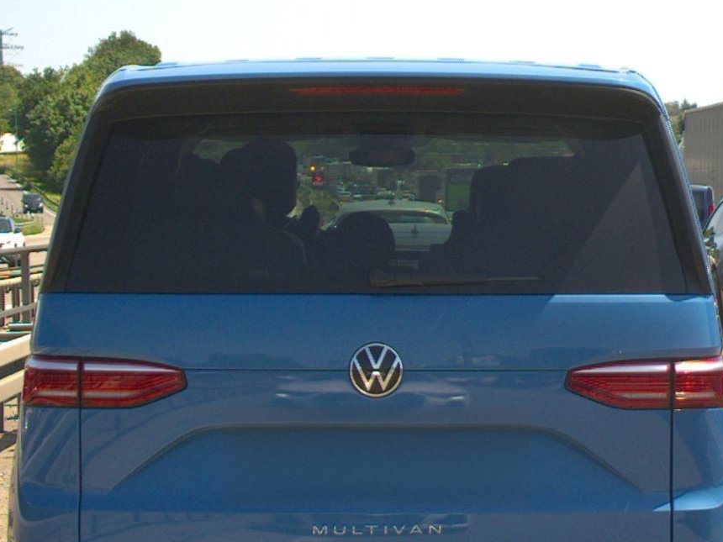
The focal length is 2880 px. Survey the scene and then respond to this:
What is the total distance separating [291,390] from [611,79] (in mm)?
1380

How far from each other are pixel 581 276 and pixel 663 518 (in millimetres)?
621

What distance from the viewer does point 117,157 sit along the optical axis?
712cm

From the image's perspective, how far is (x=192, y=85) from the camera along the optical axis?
7.27m

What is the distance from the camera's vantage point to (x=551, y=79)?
772 cm

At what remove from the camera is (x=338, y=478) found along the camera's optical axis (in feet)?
23.0

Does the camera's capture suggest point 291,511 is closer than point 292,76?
Yes

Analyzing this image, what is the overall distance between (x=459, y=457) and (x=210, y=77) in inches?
51.2

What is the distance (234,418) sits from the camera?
698 cm

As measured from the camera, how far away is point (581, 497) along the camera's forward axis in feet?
23.0

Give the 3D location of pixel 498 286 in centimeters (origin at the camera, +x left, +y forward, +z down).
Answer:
(-34, 715, 4)

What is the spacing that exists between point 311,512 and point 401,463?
0.26 metres

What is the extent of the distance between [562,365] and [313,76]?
1045 millimetres

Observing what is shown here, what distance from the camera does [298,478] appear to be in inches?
275

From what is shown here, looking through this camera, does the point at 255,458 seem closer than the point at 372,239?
Yes

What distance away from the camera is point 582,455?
7.01 metres

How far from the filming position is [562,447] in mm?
6996

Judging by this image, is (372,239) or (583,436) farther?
(372,239)

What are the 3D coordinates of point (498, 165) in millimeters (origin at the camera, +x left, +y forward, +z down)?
(-339, 7084, -259)

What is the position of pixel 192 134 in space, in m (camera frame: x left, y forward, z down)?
(0.42, 7.08, -0.33)

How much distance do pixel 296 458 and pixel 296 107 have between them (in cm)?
85
